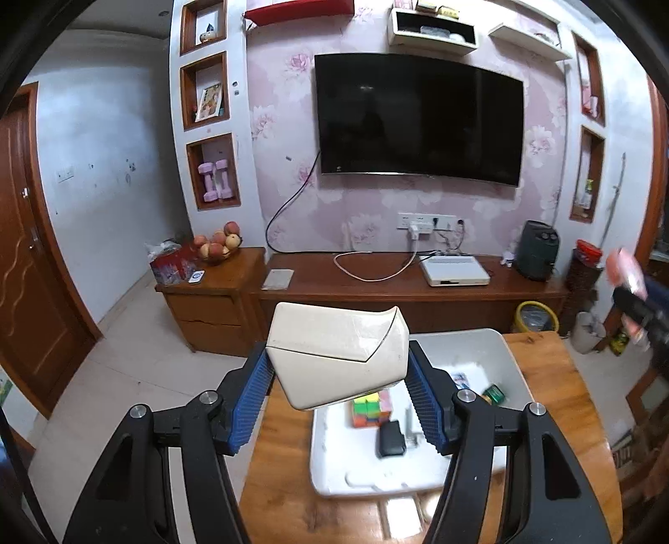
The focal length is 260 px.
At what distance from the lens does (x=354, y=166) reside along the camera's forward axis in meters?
1.116

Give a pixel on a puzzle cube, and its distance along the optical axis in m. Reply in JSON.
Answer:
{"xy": [370, 412], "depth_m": 0.308}

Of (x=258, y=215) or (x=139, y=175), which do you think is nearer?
(x=258, y=215)

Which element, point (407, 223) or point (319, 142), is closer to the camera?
point (319, 142)

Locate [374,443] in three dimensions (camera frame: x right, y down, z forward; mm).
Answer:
(57, 234, 313)

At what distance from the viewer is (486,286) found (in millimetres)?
1087

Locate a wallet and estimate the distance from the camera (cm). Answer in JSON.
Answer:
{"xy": [391, 439], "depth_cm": 29.7}

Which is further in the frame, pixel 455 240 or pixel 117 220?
pixel 117 220

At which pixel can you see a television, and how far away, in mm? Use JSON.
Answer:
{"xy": [418, 117], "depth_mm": 951}

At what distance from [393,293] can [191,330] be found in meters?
1.021

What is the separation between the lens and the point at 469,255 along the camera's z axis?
1341mm

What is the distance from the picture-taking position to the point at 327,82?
0.896 meters

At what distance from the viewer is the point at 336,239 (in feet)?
4.559

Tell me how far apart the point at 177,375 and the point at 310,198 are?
3.883 feet

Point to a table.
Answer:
(556, 389)

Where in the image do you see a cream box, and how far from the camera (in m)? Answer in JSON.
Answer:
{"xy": [338, 355], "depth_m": 0.093}

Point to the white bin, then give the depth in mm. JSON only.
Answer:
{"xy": [508, 355], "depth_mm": 332}

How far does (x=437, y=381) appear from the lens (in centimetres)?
7.9

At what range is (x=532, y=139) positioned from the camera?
3.070 feet

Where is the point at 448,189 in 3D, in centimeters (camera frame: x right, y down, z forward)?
(58.0, -46.6, 117.5)

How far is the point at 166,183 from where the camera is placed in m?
2.055

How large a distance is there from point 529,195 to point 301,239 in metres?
1.370

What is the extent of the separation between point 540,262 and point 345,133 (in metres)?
1.181
